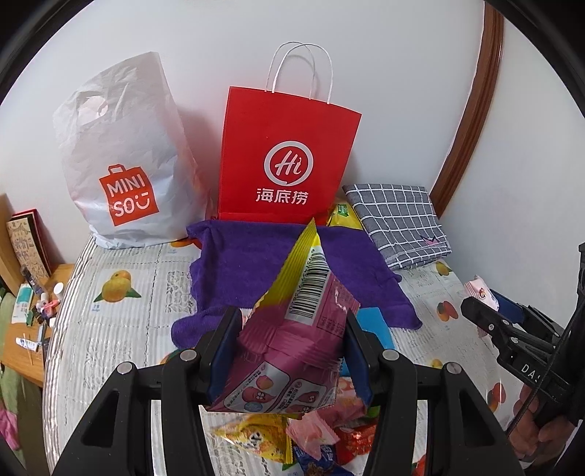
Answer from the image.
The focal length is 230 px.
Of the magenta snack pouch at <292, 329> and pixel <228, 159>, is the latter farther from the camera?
Yes
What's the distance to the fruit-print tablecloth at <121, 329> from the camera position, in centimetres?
23.2 centimetres
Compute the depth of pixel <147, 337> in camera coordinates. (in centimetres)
23.8 centimetres
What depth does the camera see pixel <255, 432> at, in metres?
0.149 metres
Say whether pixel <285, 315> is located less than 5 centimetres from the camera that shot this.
No
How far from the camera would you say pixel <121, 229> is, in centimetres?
29.7 centimetres
